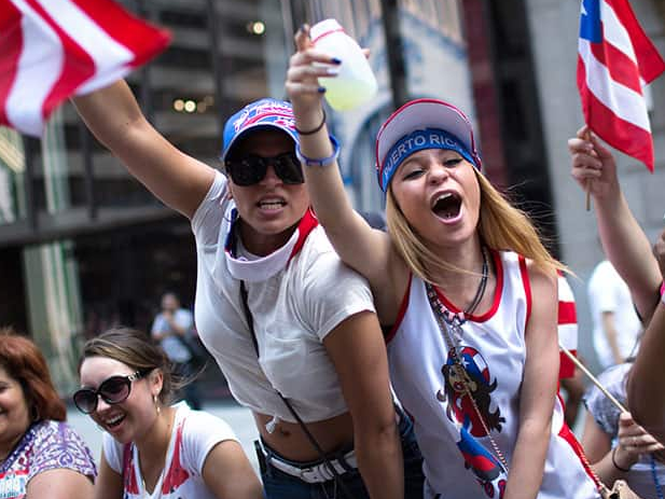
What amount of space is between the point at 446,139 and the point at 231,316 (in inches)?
30.4

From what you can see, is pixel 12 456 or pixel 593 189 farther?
pixel 12 456

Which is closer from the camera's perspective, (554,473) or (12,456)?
(554,473)

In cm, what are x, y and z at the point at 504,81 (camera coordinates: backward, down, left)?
(-1127, -205, -210)

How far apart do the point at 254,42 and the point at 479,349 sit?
38.6 ft

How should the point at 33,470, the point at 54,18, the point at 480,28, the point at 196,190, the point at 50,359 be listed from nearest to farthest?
the point at 54,18
the point at 196,190
the point at 33,470
the point at 480,28
the point at 50,359

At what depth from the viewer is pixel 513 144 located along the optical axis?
441 inches

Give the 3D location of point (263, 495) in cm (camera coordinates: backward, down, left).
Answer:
(-301, 79, 22)

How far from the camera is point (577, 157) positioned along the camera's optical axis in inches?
98.3

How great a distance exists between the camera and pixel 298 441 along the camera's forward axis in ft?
8.87

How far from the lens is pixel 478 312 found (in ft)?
8.17

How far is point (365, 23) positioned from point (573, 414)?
8087mm

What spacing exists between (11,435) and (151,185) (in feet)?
5.35

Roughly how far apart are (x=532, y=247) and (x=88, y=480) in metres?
2.06

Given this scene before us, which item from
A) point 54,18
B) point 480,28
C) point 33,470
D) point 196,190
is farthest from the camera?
point 480,28

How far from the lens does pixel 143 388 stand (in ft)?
10.7

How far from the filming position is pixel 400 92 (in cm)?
1228

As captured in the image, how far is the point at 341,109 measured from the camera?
89.6 inches

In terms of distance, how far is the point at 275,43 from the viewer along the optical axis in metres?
13.5

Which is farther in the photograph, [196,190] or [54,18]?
[196,190]

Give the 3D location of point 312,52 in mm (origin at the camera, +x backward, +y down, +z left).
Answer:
(-2118, -452, 47)

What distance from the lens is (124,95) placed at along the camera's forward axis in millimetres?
2534

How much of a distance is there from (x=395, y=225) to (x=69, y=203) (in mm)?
13378
